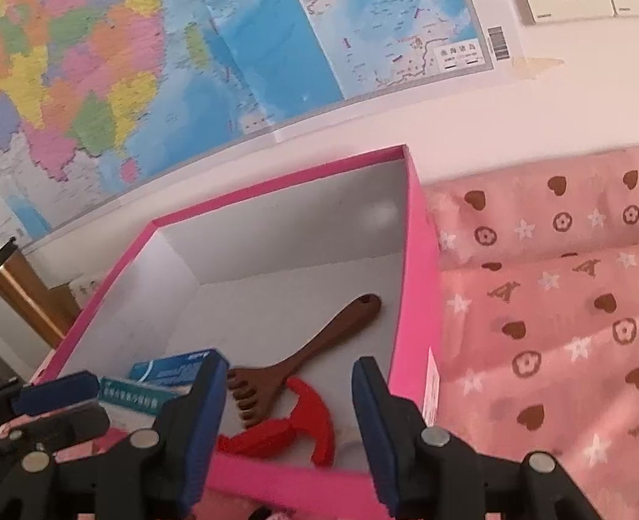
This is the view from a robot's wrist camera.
Please tell me the depth of point (590, 315) as seen from the camera.
1: 344 mm 2: 217 mm
Answer: 2
How far does point (572, 279) sit from point (552, 15)?
1: 212 mm 2: 103 mm 3: 24 mm 4: 50 mm
Answer: 1
How much depth separates point (50, 420) from point (572, 279)?
1: 120 mm 2: 251 mm 3: 527 mm 4: 57 mm
Answer: 1
Can you tell if point (466, 388) is closer to the camera than point (243, 201)?
1: No 2: Yes
Answer: 2
How far is point (590, 375) located from point (243, 201)?
1: 39 mm 2: 79 mm 3: 159 mm 4: 322 mm
Answer: 4
the depth at point (552, 15)?
1: 206 mm 2: 862 mm 3: 421 mm
Answer: 1
From this vantage point, how far off is point (590, 375)?
1: 184 mm 2: 85 mm
Answer: 1
